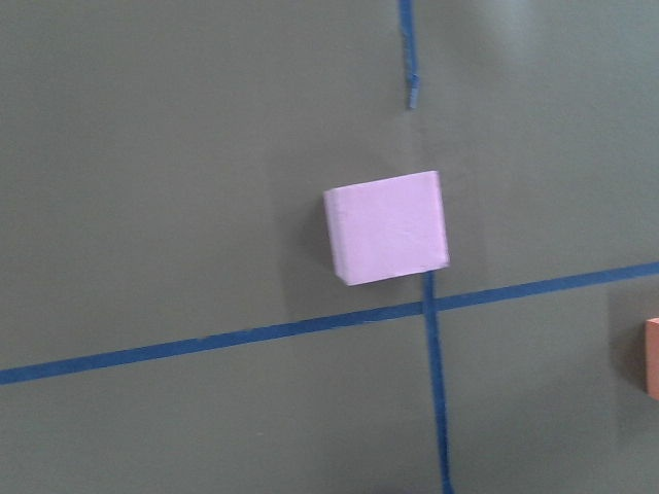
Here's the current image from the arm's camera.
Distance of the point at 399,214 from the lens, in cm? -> 29.1 cm
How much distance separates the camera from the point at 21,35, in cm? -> 31.5 cm
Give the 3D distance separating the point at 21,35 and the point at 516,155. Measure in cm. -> 35.6 cm
